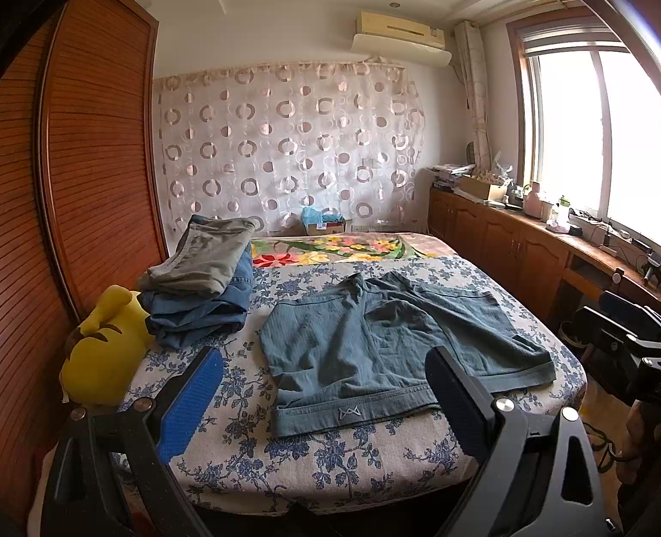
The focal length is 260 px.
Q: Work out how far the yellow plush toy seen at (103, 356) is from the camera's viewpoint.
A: 1.2 ft
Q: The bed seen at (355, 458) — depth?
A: 0.7 ft
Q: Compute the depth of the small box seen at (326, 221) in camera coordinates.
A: 7.2 ft
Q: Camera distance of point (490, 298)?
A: 1.5 ft
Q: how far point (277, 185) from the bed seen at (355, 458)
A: 7.1 ft
